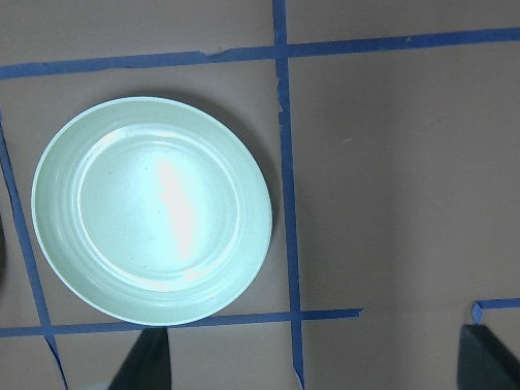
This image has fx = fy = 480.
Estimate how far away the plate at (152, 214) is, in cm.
39.5
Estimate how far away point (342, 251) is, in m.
0.433
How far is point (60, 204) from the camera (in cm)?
40.5
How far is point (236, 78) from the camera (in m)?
0.385
